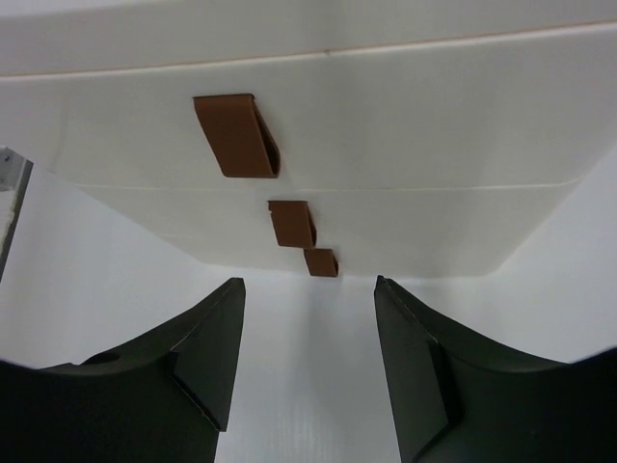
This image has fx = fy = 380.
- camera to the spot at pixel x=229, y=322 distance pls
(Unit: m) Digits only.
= 0.124
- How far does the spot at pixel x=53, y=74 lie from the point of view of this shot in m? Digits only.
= 0.115
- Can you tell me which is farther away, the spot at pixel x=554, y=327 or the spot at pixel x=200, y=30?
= spot at pixel x=554, y=327
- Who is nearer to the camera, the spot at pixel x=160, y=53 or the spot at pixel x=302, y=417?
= spot at pixel x=160, y=53
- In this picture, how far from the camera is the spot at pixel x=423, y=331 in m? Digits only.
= 0.094
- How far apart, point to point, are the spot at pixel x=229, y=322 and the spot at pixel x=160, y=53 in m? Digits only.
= 0.082
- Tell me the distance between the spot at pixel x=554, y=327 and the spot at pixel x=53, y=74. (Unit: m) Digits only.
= 0.310
